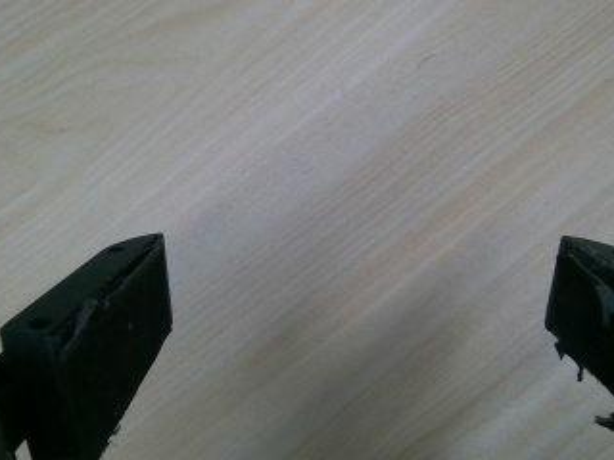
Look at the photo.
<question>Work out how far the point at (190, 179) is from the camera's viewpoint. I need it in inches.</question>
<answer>5.7</answer>
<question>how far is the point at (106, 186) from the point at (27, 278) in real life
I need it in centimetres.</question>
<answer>3.9</answer>
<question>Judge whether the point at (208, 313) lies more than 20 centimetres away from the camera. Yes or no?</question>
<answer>No.</answer>
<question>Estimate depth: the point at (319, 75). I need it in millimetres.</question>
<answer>150</answer>
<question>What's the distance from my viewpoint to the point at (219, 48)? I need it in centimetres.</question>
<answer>15.6</answer>
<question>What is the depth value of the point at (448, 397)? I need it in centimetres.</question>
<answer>12.0</answer>
